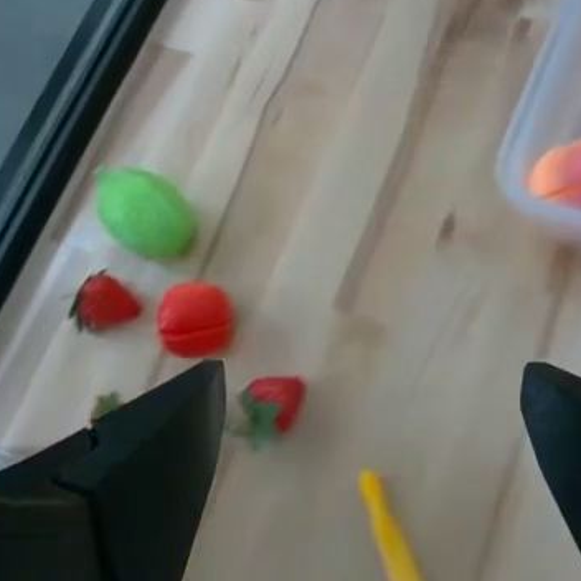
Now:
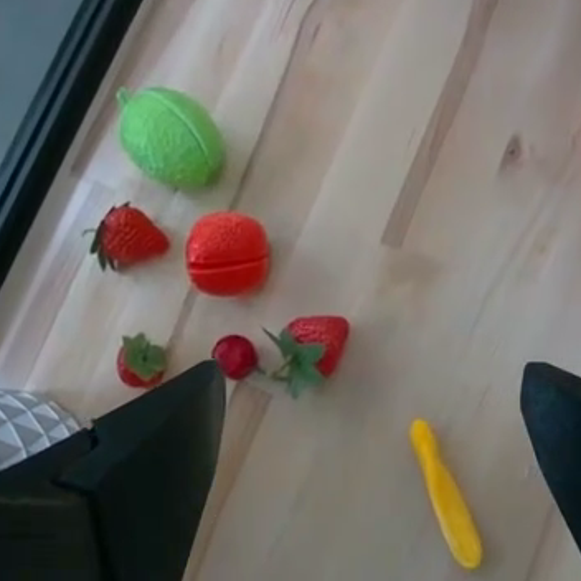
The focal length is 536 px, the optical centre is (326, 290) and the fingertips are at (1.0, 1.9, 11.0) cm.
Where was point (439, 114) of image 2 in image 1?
[385, 193]
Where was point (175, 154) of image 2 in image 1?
[149, 229]
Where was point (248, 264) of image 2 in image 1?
[213, 329]
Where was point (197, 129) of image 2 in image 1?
[169, 207]
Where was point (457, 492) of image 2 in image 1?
[401, 536]
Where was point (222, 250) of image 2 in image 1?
[190, 316]
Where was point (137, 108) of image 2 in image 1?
[115, 187]
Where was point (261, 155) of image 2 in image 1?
[227, 229]
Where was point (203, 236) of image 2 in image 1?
[173, 304]
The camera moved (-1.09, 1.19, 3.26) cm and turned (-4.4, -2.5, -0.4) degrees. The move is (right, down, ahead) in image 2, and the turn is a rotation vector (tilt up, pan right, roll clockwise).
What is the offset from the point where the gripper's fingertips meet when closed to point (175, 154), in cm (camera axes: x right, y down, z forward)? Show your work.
In image 1: (149, 229)
Lens distortion: small
Corrected for the turn = (149, 229) rotated by (4.4, 2.5, 0.4) degrees = (173, 187)
Disparity in y = 187 − 154 = 33 px
Pixels from centre = 187 − 290 = -103 px
Depth = (focal length × move down − pixels from centre × move ahead) / disparity = (536 × 1.19 − (-103) × 3.26) / 33 = (637.84 − (-335.78)) / 33 = 973.62 / 33 = 29.5 cm
Right of the camera = (x − centre x) × depth / focal length = (175 − 326) × 29.5 / 536 = -8.3 cm
Down from the camera = (y − centre y) × depth / focal length = (154 − 290) × 29.5 / 536 = -7.5 cm
Offset = (right, down, depth) − fingertips = (-8.3, -7.5, 29.5) − (1.0, 1.9, 11.0) = (-9.3, -9.4, 18.5) cm
Between the fingers? no
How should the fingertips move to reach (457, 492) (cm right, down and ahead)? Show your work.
In image 1: (401, 536)
Lens distortion: small
Corrected for the turn = (401, 536) rotated by (4.4, 2.5, 0.4) degrees = (421, 490)
Disparity in x = 421 − 457 = -36 px
Pixels from centre = 421 − 326 = 95 px
Depth = (focal length × move right − pixels from centre × move ahead) / disparity = (536 × (-1.09) − 95 × 3.26) / (-36) = (-584.24 − 309.7) / (-36) = -893.94 / (-36) = 24.8 cm
Right of the camera = (x − centre x) × depth / focal length = (457 − 326) × 24.8 / 536 = 6.1 cm
Down from the camera = (y − centre y) × depth / focal length = (492 − 290) × 24.8 / 536 = 9.3 cm
Offset = (right, down, depth) − fingertips = (6.1, 9.3, 24.8) − (1.0, 1.9, 11.0) = (5.1, 7.4, 13.8) cm
Between the fingers? no
